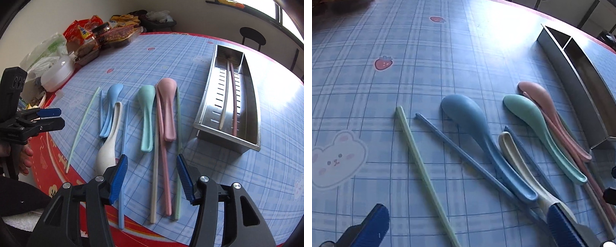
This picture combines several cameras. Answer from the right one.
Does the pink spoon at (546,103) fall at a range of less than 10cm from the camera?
No.
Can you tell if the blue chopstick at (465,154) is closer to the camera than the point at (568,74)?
Yes.
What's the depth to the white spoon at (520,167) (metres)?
Looks like 0.197m.
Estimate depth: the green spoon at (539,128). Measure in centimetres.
About 22.7cm from the camera.
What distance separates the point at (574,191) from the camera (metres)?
About 0.205m from the camera.
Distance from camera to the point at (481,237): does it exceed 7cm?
Yes.
